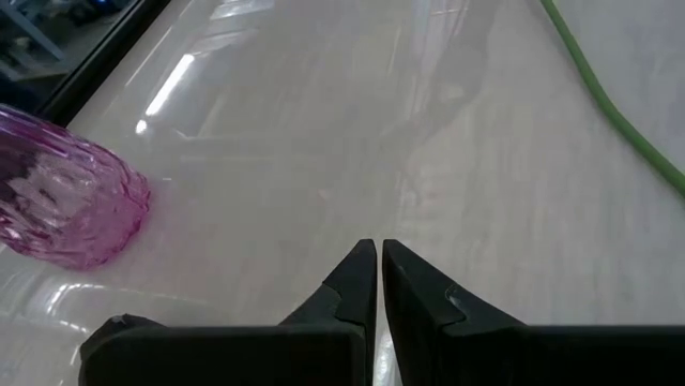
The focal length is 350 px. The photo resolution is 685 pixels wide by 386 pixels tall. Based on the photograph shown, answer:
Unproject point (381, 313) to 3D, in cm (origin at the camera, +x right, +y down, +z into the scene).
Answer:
(1.5, 4.8, 14.1)

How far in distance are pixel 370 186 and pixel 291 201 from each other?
43 millimetres

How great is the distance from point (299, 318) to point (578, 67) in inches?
7.60

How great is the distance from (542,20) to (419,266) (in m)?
0.194

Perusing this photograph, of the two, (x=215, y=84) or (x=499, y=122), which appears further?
(x=215, y=84)

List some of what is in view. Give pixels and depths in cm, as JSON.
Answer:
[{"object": "vase", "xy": [64, 204], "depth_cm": 16.0}]

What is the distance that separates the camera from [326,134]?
20.3cm

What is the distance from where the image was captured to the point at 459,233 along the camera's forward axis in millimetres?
149

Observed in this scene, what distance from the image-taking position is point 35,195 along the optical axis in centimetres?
15.2

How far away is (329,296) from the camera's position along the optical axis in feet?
0.226

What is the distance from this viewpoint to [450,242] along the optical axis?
0.148 m

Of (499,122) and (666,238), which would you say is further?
(499,122)

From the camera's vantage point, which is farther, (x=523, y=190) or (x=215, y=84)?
(x=215, y=84)

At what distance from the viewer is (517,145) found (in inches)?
6.44

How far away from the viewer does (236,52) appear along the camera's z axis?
0.282 meters

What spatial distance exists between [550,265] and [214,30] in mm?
320

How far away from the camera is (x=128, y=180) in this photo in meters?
0.191

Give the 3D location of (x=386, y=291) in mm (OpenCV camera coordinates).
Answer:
(11, 25, 92)
